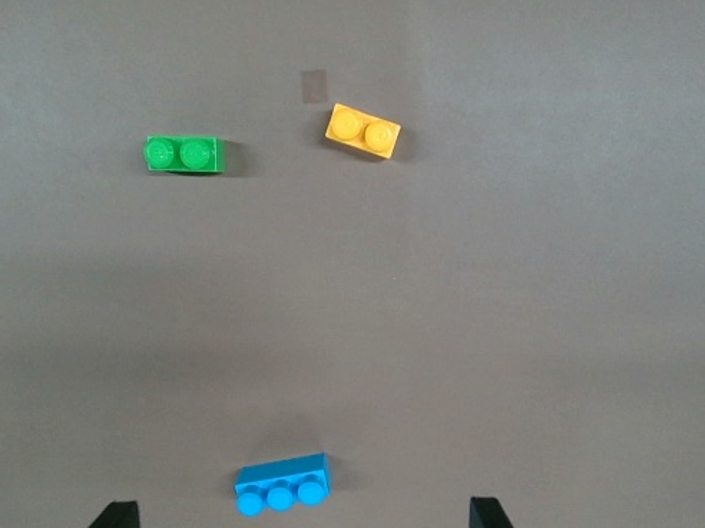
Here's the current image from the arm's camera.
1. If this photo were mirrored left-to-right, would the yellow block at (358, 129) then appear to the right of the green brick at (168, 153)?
No.
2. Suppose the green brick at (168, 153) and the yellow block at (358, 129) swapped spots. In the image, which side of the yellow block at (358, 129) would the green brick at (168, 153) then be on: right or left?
Right.
